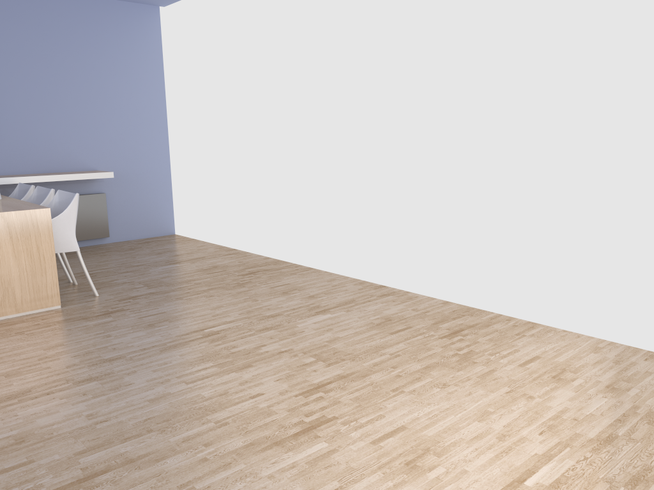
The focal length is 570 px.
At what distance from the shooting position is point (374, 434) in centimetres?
224

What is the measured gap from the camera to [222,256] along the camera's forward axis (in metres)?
5.69

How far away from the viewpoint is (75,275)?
502 cm

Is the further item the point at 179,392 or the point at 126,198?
the point at 126,198

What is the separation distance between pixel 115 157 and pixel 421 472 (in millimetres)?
5570

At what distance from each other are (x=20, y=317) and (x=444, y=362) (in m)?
2.83

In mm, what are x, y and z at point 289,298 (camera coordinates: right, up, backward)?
(-274, -396, -4160)

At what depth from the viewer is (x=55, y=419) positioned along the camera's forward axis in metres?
2.42

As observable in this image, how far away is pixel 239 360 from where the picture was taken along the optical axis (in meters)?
3.03

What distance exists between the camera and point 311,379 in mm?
2772

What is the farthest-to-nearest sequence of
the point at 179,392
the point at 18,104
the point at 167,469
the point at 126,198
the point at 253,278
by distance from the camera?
the point at 126,198, the point at 18,104, the point at 253,278, the point at 179,392, the point at 167,469

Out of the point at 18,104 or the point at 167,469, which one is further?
the point at 18,104

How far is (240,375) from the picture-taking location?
2.83 m

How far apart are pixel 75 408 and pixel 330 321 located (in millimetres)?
1620

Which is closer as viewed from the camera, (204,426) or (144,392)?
(204,426)

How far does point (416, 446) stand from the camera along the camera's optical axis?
2.16 m

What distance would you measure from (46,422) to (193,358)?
825 mm

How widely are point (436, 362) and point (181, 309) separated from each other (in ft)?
6.15

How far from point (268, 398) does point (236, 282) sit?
216 centimetres

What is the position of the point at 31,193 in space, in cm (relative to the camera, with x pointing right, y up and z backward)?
(-264, 46, -505)

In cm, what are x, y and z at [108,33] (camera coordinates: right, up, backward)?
(-242, 234, -626)

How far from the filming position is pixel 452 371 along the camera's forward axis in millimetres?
2830

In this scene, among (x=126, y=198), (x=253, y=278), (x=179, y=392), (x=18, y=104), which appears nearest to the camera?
(x=179, y=392)
